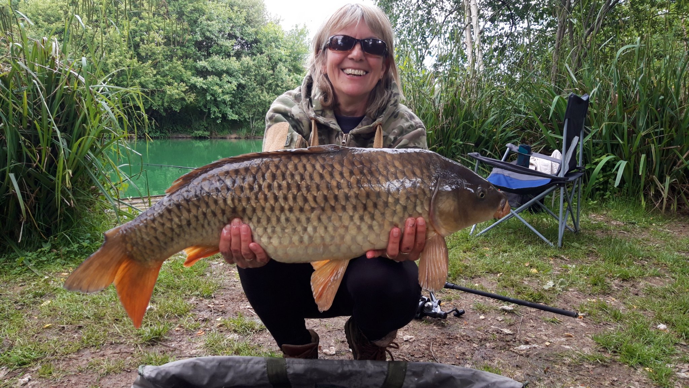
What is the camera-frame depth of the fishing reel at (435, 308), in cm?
192.0
